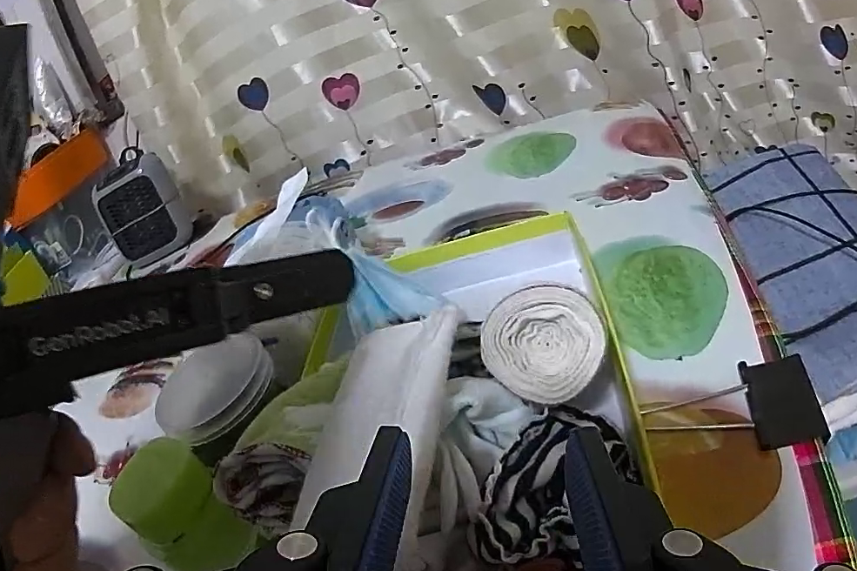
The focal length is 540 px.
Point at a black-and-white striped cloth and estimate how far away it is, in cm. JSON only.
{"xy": [530, 490], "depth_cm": 16.2}
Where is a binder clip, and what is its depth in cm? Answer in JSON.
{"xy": [786, 391], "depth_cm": 20.5}
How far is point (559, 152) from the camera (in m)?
0.46
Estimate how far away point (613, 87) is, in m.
0.62
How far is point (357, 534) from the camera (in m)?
0.08
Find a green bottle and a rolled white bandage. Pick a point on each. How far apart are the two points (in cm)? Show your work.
Green bottle: at (173, 499), depth: about 18.3 cm
Rolled white bandage: at (546, 346), depth: about 18.8 cm
Difference in the image plane: about 16.3 cm
Depth difference = 18.8 - 18.3 = 0.5 cm
Total distance = sqrt(difference in the image plane^2 + depth difference^2) = sqrt(16.3^2 + 0.5^2) = 16.3 cm
